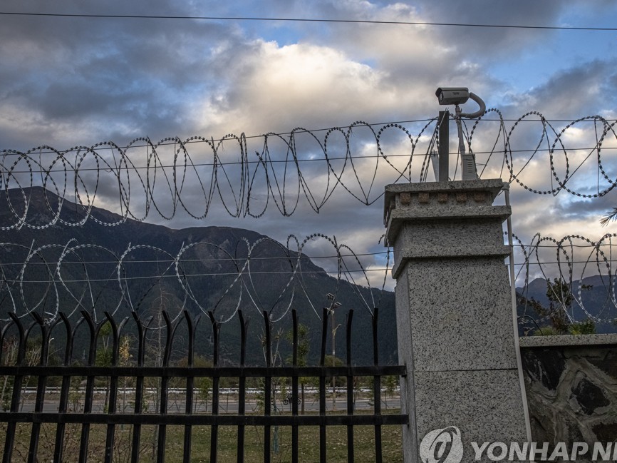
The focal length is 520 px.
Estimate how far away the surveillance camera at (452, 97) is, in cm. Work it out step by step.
Edges: (435, 94), (470, 94)
True size ≈ 25.0 cm
Apparent size = 470 - 435 = 35 px
Depth = focal length · true size / apparent size = 520 · 25.0 / 35 = 371.4 cm
